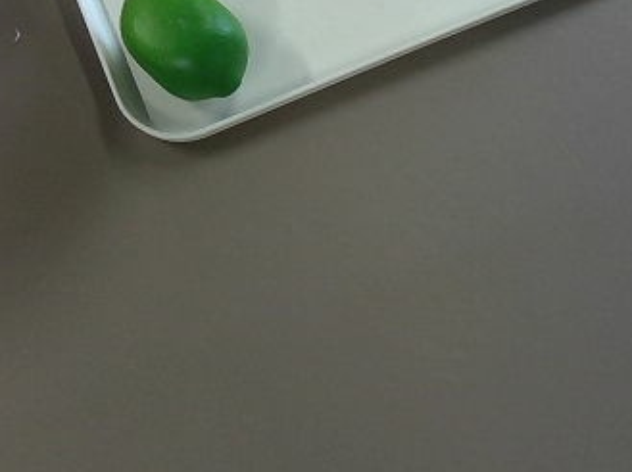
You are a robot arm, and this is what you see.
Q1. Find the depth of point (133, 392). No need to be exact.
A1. Looks like 41 centimeters.

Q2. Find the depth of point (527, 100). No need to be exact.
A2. Looks like 44 centimeters.

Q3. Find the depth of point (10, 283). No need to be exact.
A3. Looks like 42 centimeters.

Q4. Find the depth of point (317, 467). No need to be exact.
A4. Looks like 39 centimeters.

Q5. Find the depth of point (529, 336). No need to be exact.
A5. Looks like 40 centimeters.

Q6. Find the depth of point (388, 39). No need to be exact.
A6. Looks like 45 centimeters.

